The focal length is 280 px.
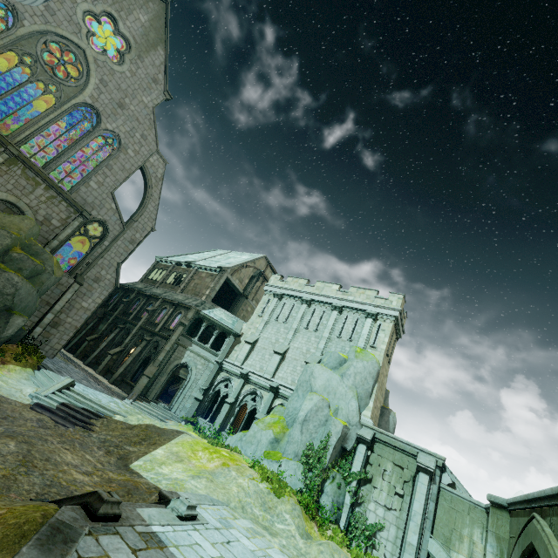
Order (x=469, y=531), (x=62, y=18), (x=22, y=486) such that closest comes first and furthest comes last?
(x=22, y=486), (x=469, y=531), (x=62, y=18)

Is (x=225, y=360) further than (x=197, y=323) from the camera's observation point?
No

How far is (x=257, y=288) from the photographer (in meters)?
36.1

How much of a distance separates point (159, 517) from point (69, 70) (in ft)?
138

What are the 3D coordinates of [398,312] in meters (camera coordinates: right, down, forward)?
(9.82, 2.75, 22.84)

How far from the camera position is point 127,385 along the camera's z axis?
79.2ft

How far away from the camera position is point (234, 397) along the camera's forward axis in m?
23.4

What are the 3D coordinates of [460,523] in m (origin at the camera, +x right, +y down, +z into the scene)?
(9.42, 12.67, 14.45)

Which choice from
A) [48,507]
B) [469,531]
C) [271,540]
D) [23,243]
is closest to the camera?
[48,507]

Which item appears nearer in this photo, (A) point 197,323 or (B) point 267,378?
(B) point 267,378

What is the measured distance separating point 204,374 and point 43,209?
59.9 feet

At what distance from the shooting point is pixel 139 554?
18.9 ft

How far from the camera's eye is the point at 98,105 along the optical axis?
23.1 metres

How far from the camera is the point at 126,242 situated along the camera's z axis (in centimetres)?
2638

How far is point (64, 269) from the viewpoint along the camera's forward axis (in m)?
23.0

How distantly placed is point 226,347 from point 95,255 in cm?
1414

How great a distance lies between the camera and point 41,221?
20.9 meters

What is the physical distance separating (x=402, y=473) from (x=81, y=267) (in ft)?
91.8

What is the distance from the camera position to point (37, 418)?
12852mm

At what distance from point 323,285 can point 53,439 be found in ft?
72.1

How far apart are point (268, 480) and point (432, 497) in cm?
906

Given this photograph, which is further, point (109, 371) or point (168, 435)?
point (109, 371)

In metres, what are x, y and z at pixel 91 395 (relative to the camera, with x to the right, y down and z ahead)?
(-11.81, 7.35, 17.62)
